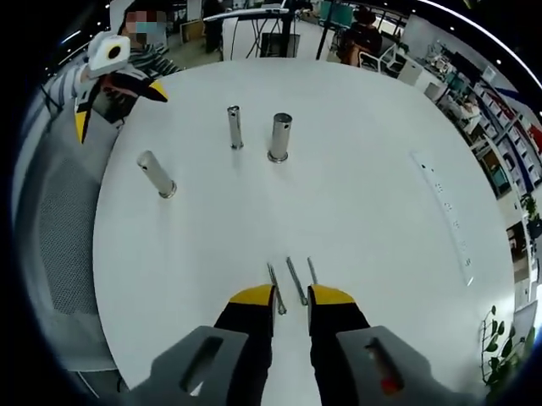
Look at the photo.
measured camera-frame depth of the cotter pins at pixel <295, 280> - 165 millimetres.
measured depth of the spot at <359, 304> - 158 millimetres.
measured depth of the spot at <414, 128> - 334 millimetres.
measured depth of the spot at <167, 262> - 154 millimetres.
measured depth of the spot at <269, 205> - 196 millimetres.
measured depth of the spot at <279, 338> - 137 millimetres.
